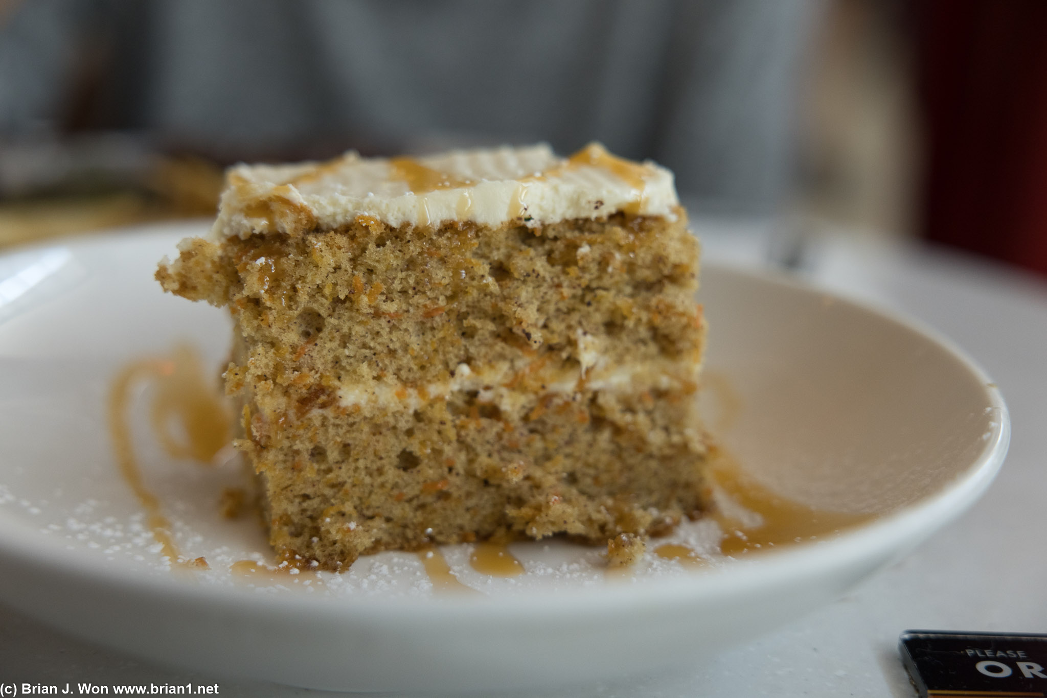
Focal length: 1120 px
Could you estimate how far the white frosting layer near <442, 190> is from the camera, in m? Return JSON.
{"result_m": 0.174}

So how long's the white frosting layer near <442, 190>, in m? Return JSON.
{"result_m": 0.072}

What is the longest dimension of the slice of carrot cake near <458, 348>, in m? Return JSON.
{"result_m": 0.089}

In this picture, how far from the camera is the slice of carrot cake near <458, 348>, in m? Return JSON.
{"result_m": 0.181}

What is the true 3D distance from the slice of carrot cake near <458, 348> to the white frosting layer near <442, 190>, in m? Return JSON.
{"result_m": 0.026}

